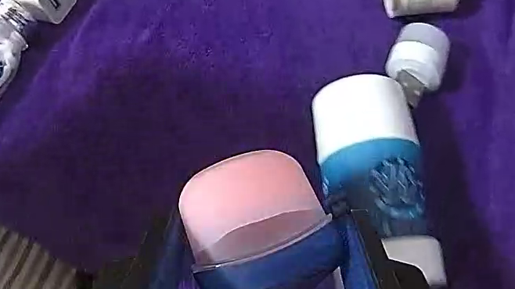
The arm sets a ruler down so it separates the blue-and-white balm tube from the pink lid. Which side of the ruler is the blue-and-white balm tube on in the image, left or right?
right
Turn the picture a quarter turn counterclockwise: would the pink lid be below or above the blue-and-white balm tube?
below
